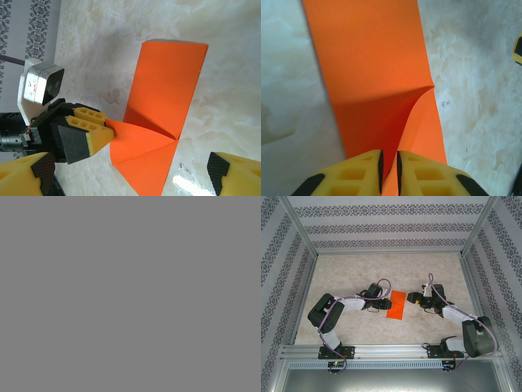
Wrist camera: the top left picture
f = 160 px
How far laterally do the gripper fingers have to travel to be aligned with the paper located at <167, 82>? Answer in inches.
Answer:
Around 1.7 inches right.
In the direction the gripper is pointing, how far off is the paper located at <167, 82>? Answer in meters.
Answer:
Approximately 0.112 meters.
